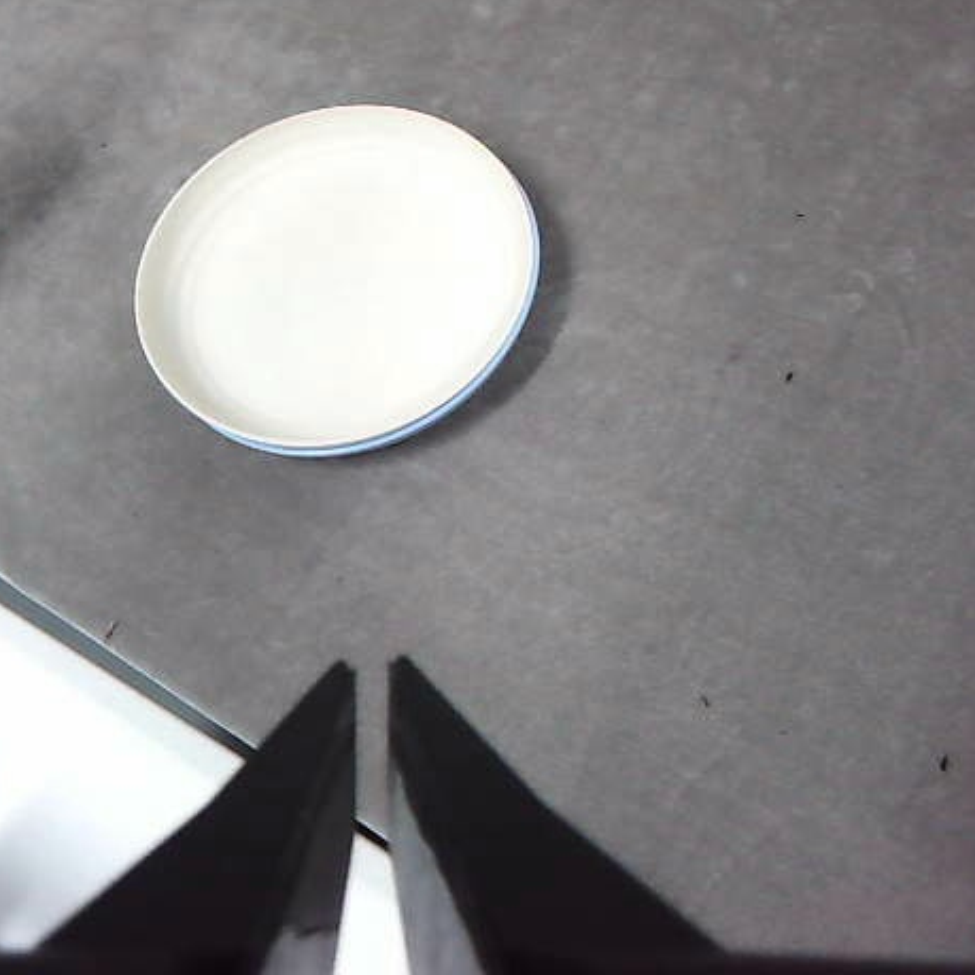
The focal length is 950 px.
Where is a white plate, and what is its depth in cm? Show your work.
Location: (338, 272)
Endpoints: (200, 415), (475, 140)
Apparent size = √((475 - 200)² + (415 - 140)²) = 389 px
True size ≈ 19.6 cm
Depth = focal length × true size / apparent size = 950 × 19.6 / 389 = 47.9 cm
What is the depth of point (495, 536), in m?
0.423
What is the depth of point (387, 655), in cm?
41.3
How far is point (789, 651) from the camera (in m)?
0.371
